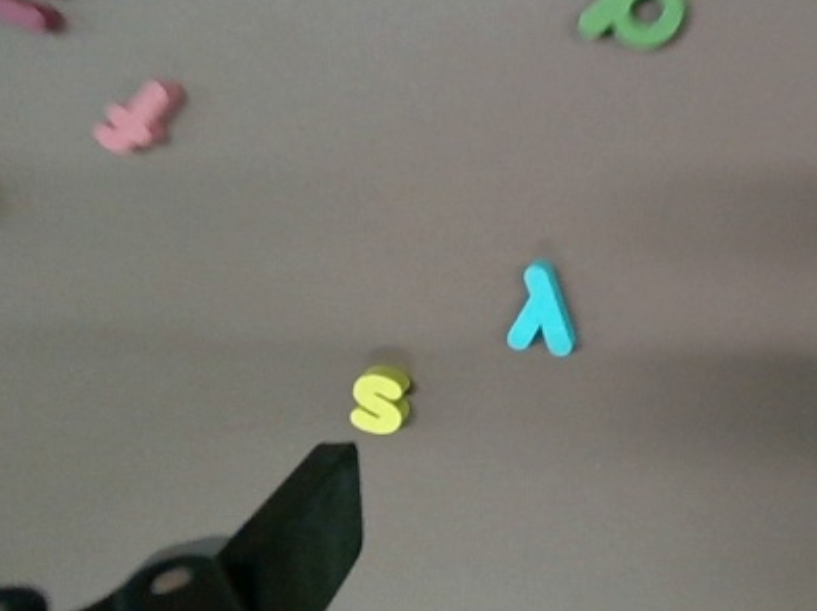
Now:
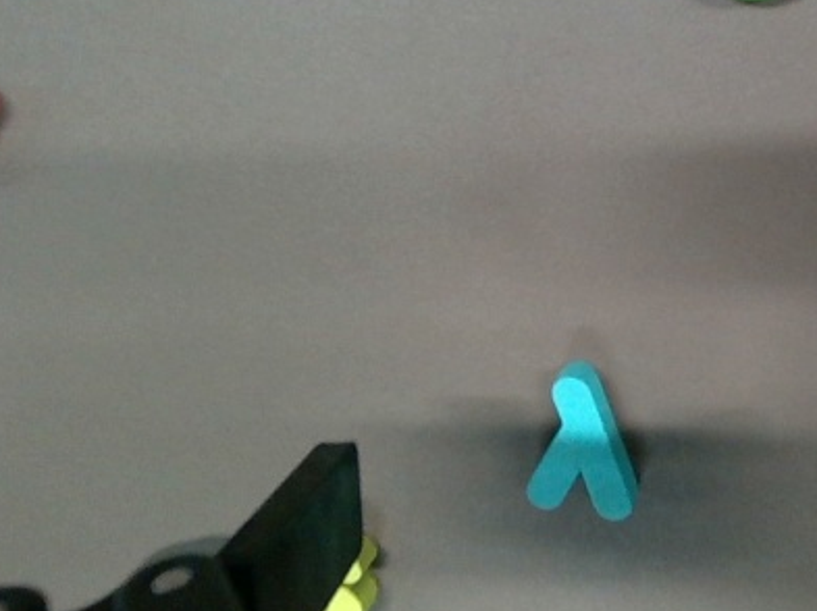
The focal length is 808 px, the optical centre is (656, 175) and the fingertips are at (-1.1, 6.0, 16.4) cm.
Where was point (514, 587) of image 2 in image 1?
[497, 402]
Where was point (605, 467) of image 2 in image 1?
[555, 322]
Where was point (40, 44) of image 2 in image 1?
[211, 57]
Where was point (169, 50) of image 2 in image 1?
[292, 65]
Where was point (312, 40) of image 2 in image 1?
[382, 63]
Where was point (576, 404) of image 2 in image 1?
[539, 284]
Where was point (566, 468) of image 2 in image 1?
[532, 323]
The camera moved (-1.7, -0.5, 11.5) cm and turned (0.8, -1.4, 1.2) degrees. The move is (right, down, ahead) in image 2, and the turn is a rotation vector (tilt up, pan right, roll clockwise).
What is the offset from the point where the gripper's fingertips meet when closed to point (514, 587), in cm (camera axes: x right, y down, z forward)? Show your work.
Same point in image 1: (497, 402)
Lens distortion: small
Corrected for the turn = (497, 402) rotated by (-0.8, 1.4, -1.2) degrees = (522, 416)
Shift in y = 416 − 587 = -171 px
Pixels from centre = 416 − 175 = 241 px
Depth = (focal length × move down − pixels from centre × move ahead) ÷ shift = (808 × (-0.5) − 241 × 11.5) ÷ (-171) = (-404 − 2771.5) ÷ (-171) = -3175.5 ÷ (-171) = 18.6 cm
Right of the camera = (x − centre x) × depth ÷ focal length = (514 − 656) × 18.6 ÷ 808 = -3.3 cm
Down from the camera = (y − centre y) × depth ÷ focal length = (587 − 175) × 18.6 ÷ 808 = 9.5 cm
Offset = (right, down, depth) − fingertips = (-3.3, 9.5, 18.6) − (-1.1, 6.0, 16.4) = (-2.2, 3.5, 2.2) cm
Would closing now pinch that exact spot? no
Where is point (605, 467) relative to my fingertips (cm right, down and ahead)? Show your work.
Same point in image 1: (555, 322)
Lens distortion: small
Corrected for the turn = (555, 322) rotated by (-0.8, 1.4, -1.2) degrees = (578, 335)
Shift in y = 335 − 467 = -132 px
Pixels from centre = 335 − 175 = 160 px
Depth = (focal length × move down − pixels from centre × move ahead) ÷ shift = (808 × (-0.5) − 160 × 11.5) ÷ (-132) = (-404 − 1840) ÷ (-132) = -2244 ÷ (-132) = 17.0 cm
Right of the camera = (x − centre x) × depth ÷ focal length = (605 − 656) × 17.0 ÷ 808 = -1.1 cm
Down from the camera = (y − centre y) × depth ÷ focal length = (467 − 175) × 17.0 ÷ 808 = 6.1 cm
Offset = (right, down, depth) − fingertips = (-1.1, 6.1, 17.0) − (-1.1, 6.0, 16.4) = (0.0, 0.1, 0.6) cm
Would closing now pinch that exact spot? maybe
